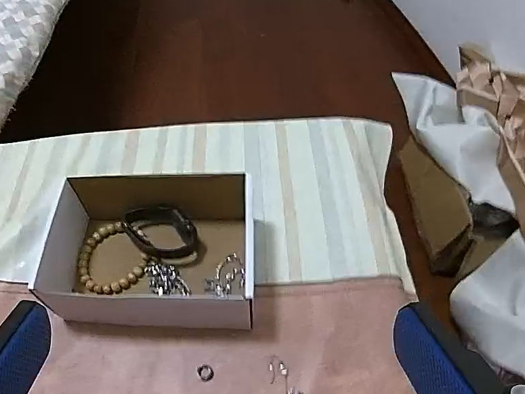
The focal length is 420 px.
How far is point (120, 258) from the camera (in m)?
0.402
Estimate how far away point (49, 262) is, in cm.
34.3
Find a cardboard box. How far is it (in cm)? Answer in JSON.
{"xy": [215, 200], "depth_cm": 39.7}
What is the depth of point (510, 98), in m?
0.727
